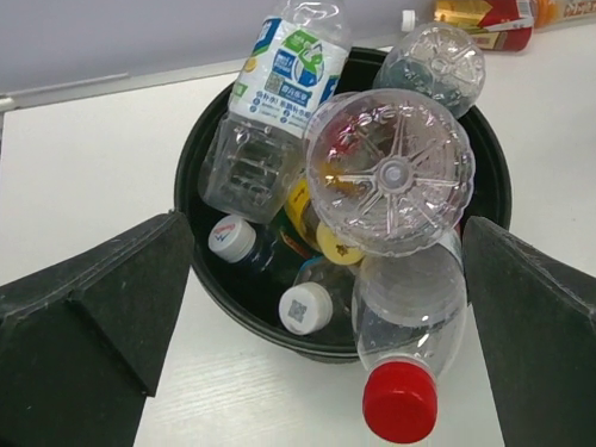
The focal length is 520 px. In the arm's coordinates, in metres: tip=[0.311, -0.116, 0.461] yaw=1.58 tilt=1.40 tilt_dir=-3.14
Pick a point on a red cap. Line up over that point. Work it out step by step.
Red cap: at (398, 399)
Where the gripper would land: (327, 343)
Gap right in the picture ≈ 0.031 m
Gap up in the picture ≈ -0.039 m
Picture right, in the arm's axes = (cos(yaw), sin(yaw)) = (cos(1.58), sin(1.58)) = (-0.009, 1.000)
Picture up, in the arm's axes = (-sin(yaw), cos(yaw)) = (-1.000, -0.009)
Move = gap right · picture right + gap up · picture up = 0.031 · (-0.009, 1.000) + (-0.039) · (-1.000, -0.009) = (0.039, 0.031) m
Goal = tip + move = (0.311, -0.116) + (0.039, 0.031) = (0.350, -0.085) m
Distance to move = √(0.039² + 0.031²) = 0.050 m
Lined up to begin with (within 0.02 m)? 0.050 ≥ 0.02, so no
